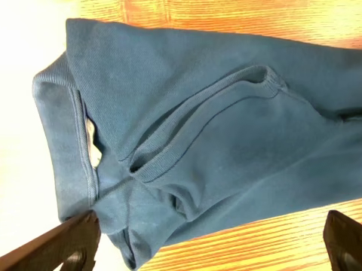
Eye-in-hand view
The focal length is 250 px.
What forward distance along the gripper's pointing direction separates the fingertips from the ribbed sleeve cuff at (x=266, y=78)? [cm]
16.1 centimeters.

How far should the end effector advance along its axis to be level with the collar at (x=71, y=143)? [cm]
12.7 centimeters.

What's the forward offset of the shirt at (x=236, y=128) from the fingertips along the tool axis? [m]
0.155 meters.

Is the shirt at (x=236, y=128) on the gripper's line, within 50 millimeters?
Yes.

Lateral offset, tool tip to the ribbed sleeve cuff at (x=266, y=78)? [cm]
Right: 5.0 centimeters.

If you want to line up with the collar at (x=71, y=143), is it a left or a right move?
Left.

